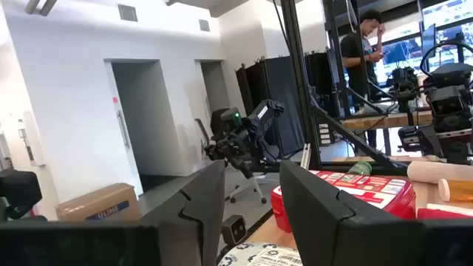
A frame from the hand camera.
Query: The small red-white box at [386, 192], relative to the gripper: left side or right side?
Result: right
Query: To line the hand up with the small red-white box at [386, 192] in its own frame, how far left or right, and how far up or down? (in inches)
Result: 10.2 to the right and 7.6 down
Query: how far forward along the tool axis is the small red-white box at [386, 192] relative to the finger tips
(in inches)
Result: 10.4
